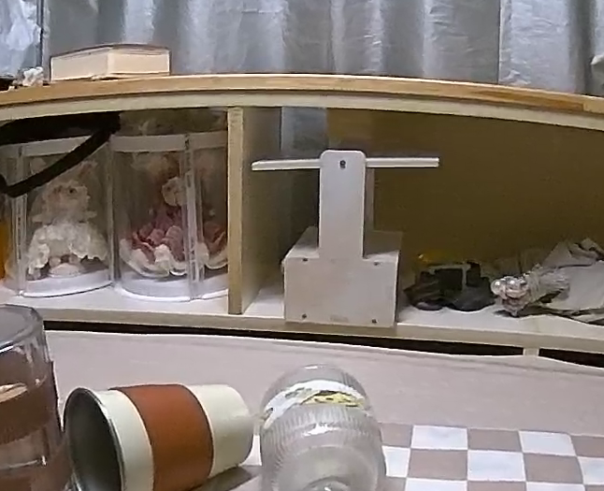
1. Measure how much further back the spot at 490,228 is relative to the spot at 183,446. [cm]
60.9 centimetres.
2. Guess how far the spot at 237,463 is from the lens. [cm]
43.0 centimetres.
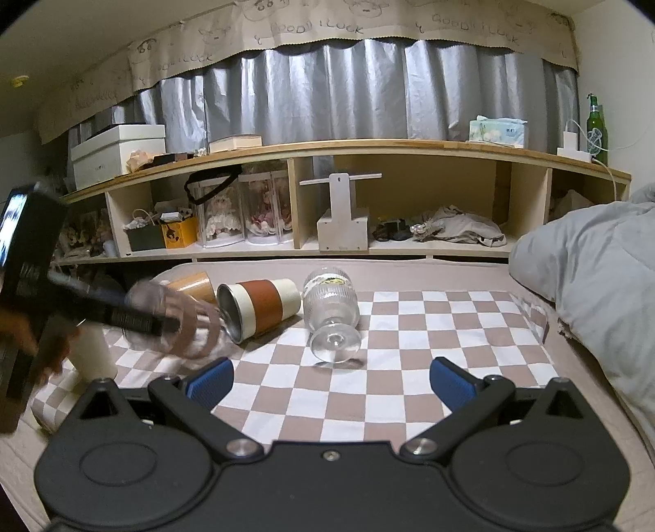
3. Guess how far the spot at 144,175 is from the lens. [cm]
76.1 centimetres.
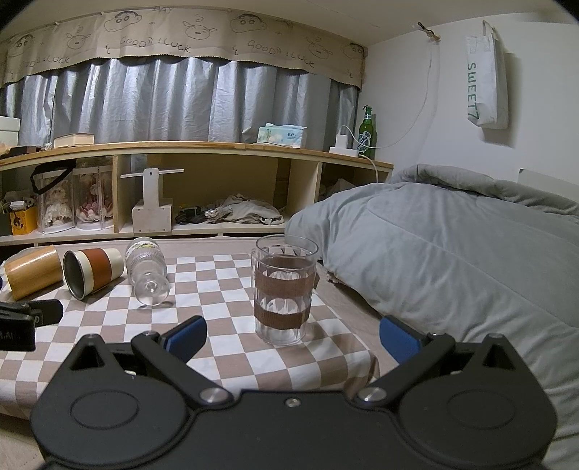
4. Guess how far the spot at 328,77 is from the lens. [cm]
108.6 centimetres.
